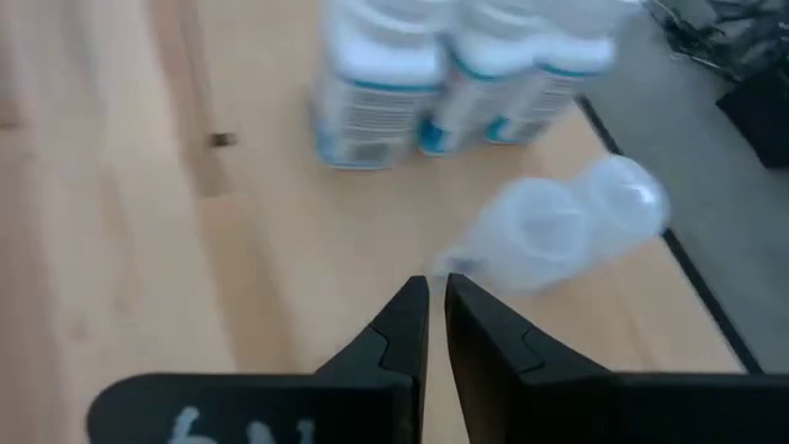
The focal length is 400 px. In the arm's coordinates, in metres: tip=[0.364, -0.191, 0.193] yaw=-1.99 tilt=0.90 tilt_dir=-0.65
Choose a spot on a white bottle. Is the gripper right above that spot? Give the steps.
White bottle: at (382, 74)
Spot straight below the gripper: (333, 384)
Offset right in the image ≈ -0.019 m, after correcting for the viewing angle (in raw pixels, the point is right of the landing spot)
Offset up in the image ≈ 0.066 m
Image right, in the arm's axes = (cos(yaw), sin(yaw)) = (cos(-1.99), sin(-1.99)) = (-0.407, -0.913)
Image up, in the arm's axes = (-sin(yaw), cos(yaw)) = (0.913, -0.407)
Move = offset right × image right + offset up × image up = -0.019 × (-0.407, -0.913) + 0.066 × (0.913, -0.407) = (0.068, -0.010) m
New position = tip + move = (0.364, -0.191) + (0.068, -0.010) = (0.432, -0.201) m
Length of the move = √(0.068² + (-0.010)²) = 0.069 m
Lined up (within 0.02 m)? 0.069 ≥ 0.02, so no
